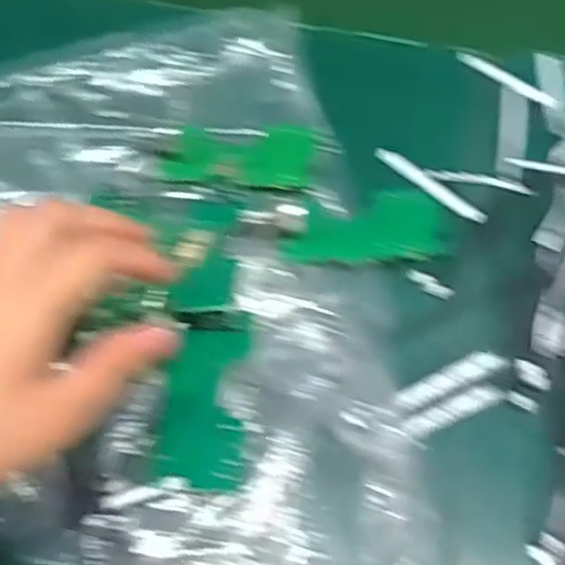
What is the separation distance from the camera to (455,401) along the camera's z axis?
336mm

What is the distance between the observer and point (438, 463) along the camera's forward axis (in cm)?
32.4

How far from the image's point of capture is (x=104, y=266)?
0.266 metres

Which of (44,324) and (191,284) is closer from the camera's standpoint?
(44,324)

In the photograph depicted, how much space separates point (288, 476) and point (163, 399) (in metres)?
0.065

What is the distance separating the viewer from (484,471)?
1.060 ft

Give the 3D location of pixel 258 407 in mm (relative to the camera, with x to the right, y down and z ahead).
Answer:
(-11, 57, 331)

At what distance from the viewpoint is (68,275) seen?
259 mm

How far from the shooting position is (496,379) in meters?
0.340

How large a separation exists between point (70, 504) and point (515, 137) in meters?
0.295

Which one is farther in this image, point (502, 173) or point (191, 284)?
point (502, 173)

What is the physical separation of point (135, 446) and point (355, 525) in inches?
3.99

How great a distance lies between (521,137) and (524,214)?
5.2 centimetres

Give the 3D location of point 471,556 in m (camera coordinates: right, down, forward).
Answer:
(0.078, 0.113, 0.308)

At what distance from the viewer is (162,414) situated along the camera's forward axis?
1.064ft

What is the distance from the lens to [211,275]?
0.342m

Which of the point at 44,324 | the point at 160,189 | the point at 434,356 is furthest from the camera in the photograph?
the point at 160,189

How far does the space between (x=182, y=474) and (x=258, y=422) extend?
40mm

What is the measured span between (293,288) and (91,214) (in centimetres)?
11.0

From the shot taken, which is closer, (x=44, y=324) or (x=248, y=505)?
(x=44, y=324)

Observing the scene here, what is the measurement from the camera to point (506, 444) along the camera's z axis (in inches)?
12.86

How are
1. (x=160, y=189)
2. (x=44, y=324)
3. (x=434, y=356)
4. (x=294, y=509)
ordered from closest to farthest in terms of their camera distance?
(x=44, y=324), (x=294, y=509), (x=434, y=356), (x=160, y=189)

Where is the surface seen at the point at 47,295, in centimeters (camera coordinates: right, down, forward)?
(-8.3, 0.5, 25.2)
